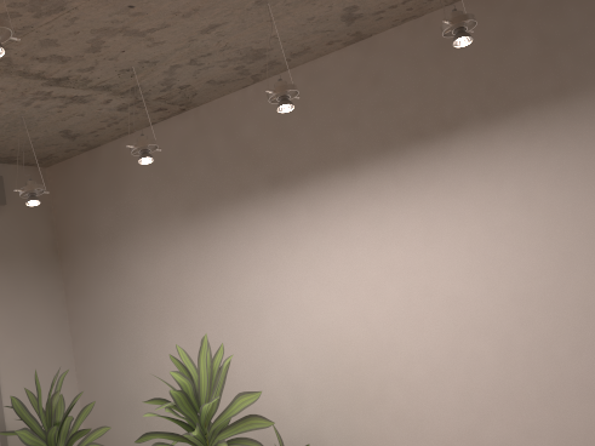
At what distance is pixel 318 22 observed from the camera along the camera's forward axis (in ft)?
16.3

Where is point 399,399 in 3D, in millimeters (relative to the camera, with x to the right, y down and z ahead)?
(483, 843, 5136)

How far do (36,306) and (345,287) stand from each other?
2.07 metres

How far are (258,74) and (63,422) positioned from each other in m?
2.09

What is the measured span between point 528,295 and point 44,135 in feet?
9.20

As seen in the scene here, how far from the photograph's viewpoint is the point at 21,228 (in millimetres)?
6366

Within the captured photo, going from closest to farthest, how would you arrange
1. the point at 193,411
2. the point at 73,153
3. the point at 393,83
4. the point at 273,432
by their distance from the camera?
the point at 193,411, the point at 393,83, the point at 273,432, the point at 73,153

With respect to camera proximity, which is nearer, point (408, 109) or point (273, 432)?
point (408, 109)

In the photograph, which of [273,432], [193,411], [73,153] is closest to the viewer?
[193,411]

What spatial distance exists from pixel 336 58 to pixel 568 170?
1.33 metres

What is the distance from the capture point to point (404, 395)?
16.8ft

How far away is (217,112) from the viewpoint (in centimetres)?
585

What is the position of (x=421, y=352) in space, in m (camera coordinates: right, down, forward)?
(0.58, 0.61, 5.08)

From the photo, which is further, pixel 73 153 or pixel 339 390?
pixel 73 153

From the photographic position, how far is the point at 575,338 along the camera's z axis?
466 cm

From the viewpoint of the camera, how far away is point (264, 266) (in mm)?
5630

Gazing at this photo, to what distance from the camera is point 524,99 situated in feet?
15.9

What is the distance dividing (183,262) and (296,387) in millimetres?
1007

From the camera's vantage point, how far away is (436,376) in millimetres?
5026

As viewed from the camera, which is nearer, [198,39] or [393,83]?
[198,39]

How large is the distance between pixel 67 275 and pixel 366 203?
219 cm

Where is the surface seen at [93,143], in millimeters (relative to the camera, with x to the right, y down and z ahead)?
(-1207, -472, 6298)

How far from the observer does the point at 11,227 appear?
631cm
